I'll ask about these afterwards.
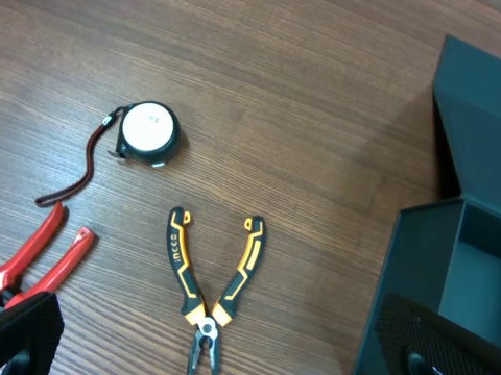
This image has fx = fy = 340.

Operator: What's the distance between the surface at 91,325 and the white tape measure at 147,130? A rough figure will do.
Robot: 18 centimeters.
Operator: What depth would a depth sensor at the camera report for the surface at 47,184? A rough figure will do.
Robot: 30 centimeters.
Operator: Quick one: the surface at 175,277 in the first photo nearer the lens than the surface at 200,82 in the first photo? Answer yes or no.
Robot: Yes.
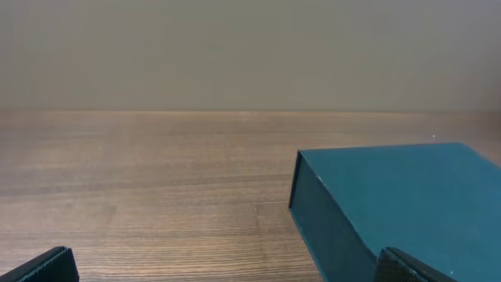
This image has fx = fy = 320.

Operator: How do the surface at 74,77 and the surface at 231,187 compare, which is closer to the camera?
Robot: The surface at 231,187.
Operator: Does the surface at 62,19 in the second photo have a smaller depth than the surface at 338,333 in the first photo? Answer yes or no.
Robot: No.
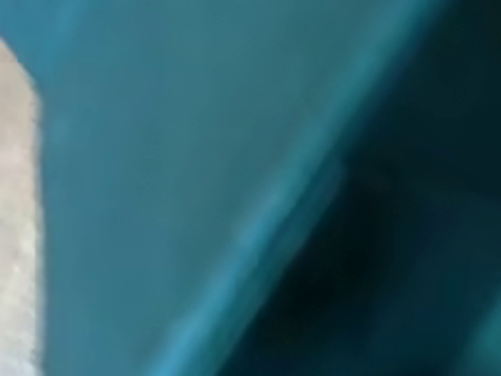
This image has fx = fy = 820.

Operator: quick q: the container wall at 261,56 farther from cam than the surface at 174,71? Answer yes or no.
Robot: No.
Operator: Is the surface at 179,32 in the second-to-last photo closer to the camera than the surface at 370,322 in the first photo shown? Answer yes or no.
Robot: No.
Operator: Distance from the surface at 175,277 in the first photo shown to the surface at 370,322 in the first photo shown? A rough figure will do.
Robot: 19 centimeters.
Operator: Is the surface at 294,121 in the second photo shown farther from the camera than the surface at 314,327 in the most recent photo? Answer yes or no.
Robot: Yes.
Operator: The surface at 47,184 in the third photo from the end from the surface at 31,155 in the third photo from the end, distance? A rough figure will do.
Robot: 3 centimeters.
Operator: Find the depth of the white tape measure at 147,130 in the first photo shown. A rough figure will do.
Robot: 29 centimeters.
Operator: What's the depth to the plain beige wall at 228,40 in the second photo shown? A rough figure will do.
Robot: 57 centimeters.
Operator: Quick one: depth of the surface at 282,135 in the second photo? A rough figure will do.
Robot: 55 centimeters.
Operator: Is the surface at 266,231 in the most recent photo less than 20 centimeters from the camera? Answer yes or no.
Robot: Yes.
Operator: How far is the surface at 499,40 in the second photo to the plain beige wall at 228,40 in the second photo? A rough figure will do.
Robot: 52 centimeters.
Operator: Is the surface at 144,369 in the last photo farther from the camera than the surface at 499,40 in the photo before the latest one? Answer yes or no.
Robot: No.
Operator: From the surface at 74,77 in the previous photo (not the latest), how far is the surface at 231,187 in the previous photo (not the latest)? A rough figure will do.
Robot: 37 centimeters.
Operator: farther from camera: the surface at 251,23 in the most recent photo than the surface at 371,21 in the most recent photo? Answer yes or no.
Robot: Yes.
